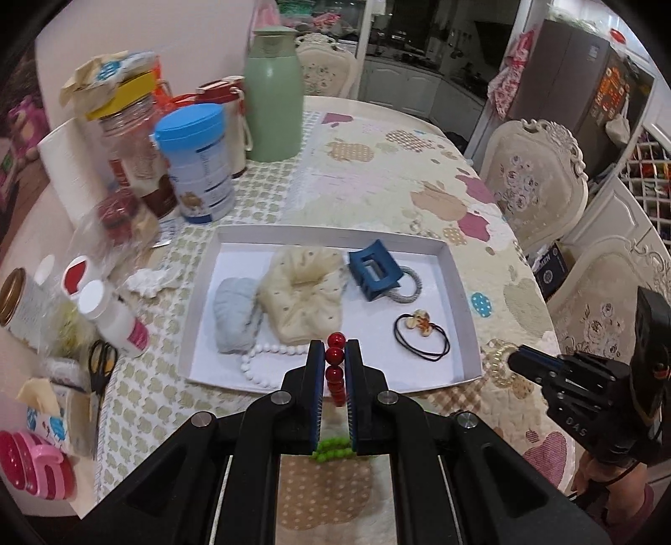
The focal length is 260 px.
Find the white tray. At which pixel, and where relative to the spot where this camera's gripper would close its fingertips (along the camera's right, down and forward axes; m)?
(427, 293), offset (0.127, -0.018, 0.209)

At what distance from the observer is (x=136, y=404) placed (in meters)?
0.206

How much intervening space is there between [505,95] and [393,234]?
186.0 centimetres

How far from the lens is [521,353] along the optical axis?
0.176 metres

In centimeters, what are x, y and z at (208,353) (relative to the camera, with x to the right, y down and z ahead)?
(-14.5, 8.2, 26.0)

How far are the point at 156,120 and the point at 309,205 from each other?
0.980 ft

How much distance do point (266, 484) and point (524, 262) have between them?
1.762ft

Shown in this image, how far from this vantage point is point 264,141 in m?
0.437

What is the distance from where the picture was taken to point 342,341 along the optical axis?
0.126 meters

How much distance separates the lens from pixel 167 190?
1.152 feet

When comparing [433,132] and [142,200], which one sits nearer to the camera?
[142,200]

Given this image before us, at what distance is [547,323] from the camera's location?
337 mm

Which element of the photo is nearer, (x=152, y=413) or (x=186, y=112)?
(x=152, y=413)

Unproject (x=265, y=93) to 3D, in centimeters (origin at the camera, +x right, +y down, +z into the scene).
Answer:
(-12.4, -33.4, 35.6)

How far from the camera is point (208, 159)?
0.289 m

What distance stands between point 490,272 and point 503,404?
220 mm

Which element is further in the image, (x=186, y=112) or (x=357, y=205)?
(x=357, y=205)

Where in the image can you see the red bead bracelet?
(336, 369)

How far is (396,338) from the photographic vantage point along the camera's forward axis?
29.6cm
